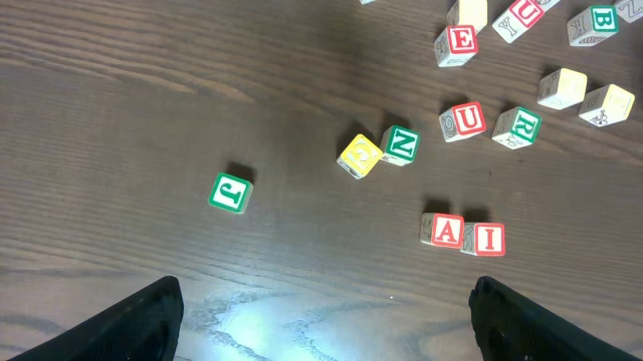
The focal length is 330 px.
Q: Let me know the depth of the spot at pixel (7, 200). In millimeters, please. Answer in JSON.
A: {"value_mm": 301}
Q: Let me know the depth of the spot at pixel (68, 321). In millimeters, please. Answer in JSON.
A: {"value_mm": 296}
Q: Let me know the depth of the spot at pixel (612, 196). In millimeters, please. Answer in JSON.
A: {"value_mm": 358}
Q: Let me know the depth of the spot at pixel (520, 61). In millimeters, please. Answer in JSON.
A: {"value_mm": 363}
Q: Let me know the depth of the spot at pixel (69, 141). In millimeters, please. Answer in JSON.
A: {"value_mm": 311}
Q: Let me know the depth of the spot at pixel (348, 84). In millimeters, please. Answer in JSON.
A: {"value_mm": 342}
